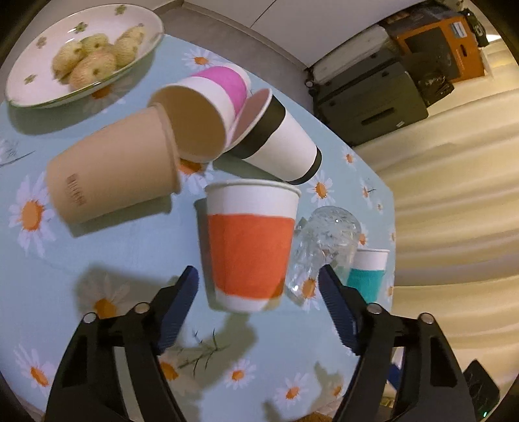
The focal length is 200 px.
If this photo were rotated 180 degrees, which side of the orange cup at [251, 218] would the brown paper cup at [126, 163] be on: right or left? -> right
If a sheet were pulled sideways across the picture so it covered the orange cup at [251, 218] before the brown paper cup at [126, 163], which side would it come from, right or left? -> right
